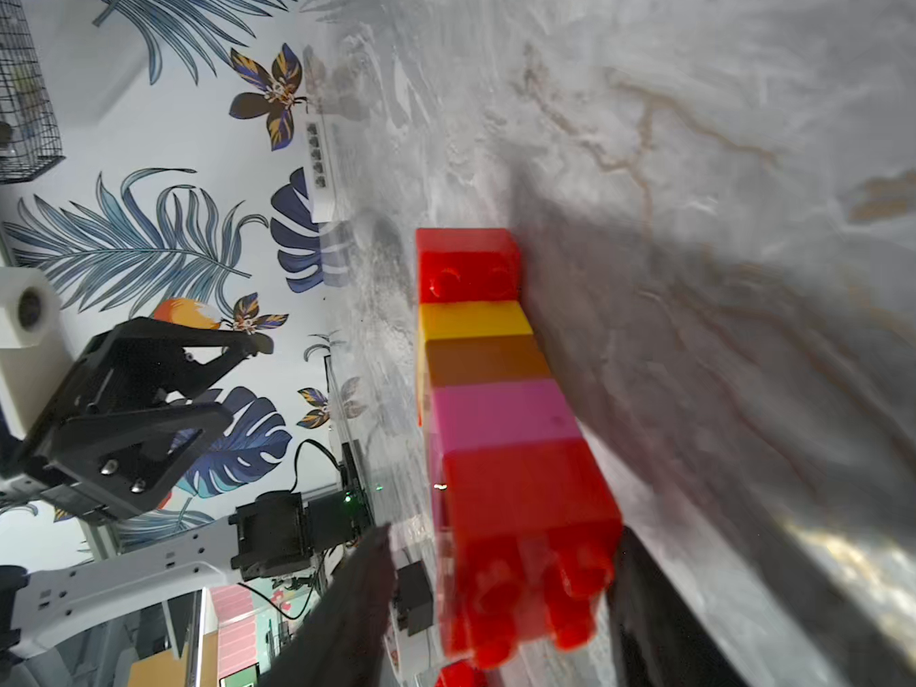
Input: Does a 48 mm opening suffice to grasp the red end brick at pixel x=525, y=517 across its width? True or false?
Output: True
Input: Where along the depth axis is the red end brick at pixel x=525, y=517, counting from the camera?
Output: 82 mm
